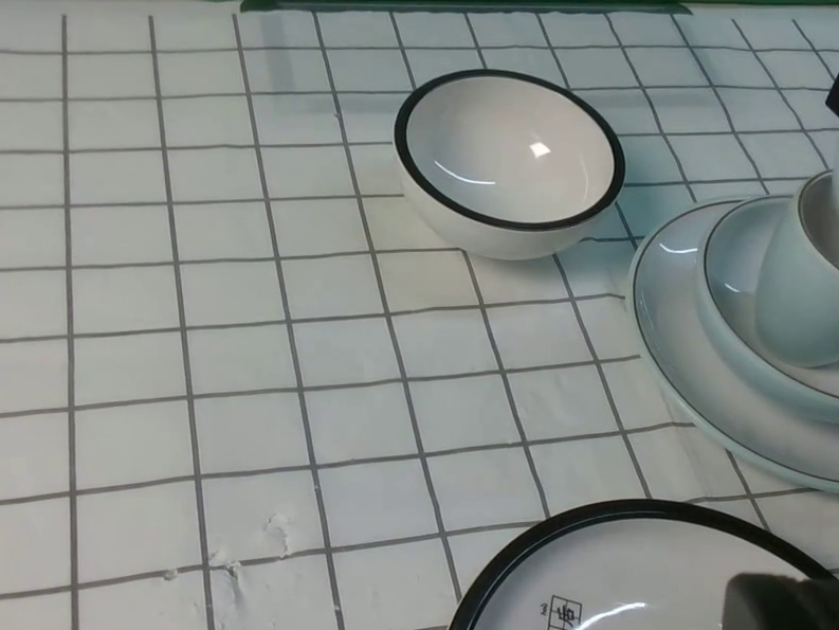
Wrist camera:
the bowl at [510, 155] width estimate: 4.4 in.
